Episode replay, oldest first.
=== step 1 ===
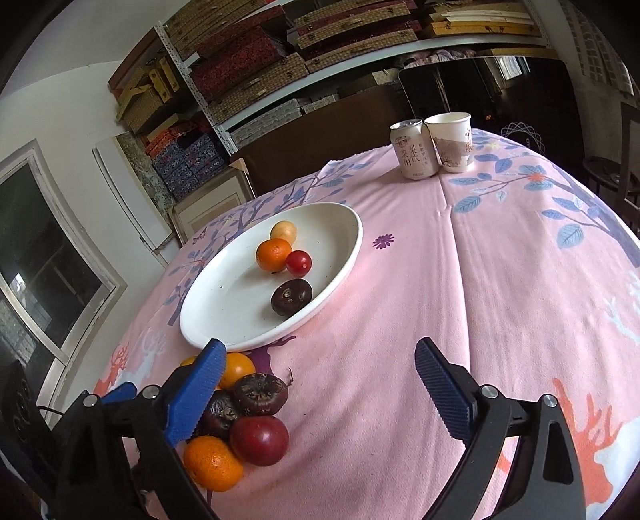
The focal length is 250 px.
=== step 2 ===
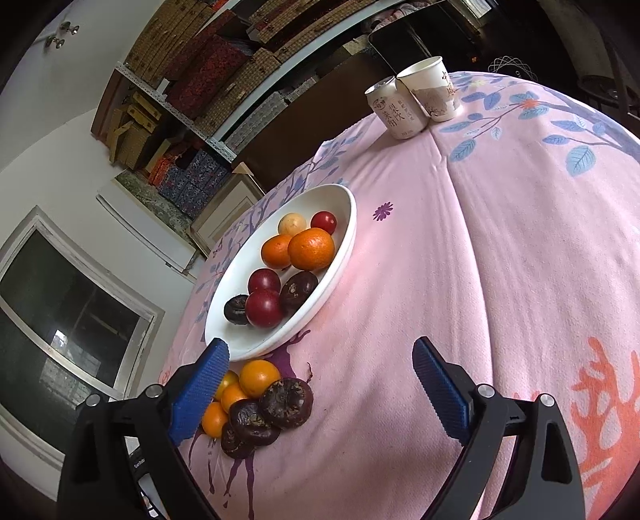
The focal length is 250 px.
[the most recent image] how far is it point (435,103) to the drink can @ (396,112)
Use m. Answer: 0.057
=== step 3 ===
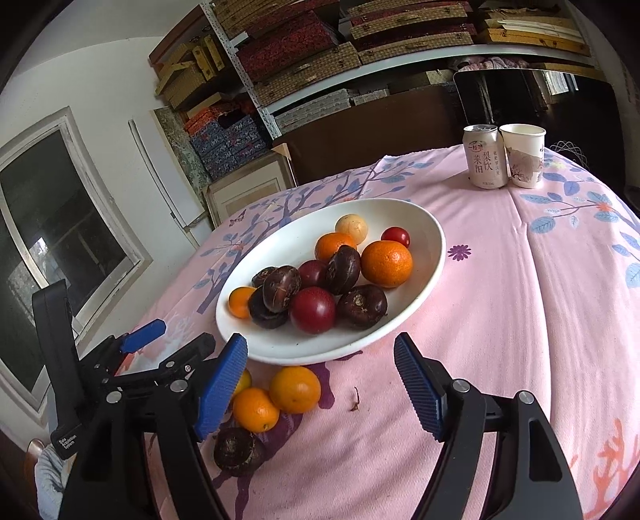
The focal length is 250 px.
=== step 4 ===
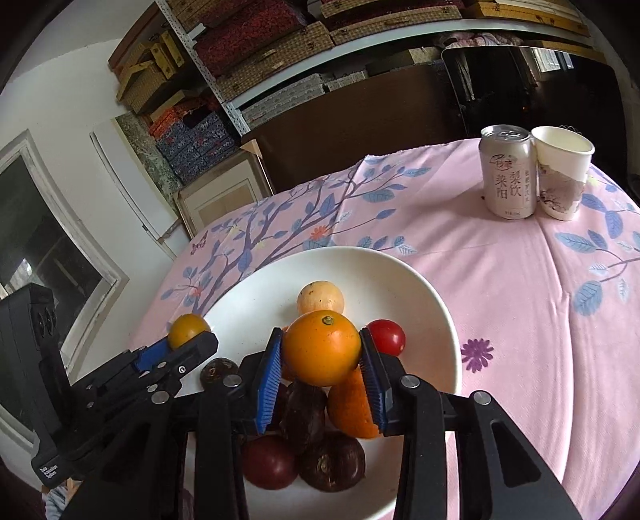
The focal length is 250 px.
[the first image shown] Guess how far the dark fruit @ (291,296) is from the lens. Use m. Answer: 0.225
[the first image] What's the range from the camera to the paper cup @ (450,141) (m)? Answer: 0.277
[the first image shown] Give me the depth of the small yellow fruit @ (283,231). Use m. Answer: 0.322
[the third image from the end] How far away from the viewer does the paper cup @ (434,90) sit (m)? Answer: 0.226
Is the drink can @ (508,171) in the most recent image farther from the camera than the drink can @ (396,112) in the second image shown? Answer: No
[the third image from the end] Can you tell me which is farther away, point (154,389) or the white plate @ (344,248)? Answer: white plate @ (344,248)
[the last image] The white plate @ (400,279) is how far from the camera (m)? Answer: 0.185
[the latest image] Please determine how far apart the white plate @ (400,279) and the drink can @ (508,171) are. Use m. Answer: 0.151
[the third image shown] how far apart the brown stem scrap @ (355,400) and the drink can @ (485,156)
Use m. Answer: 0.334
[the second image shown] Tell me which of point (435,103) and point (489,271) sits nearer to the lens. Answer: point (489,271)
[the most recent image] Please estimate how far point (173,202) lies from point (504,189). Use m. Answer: 1.587
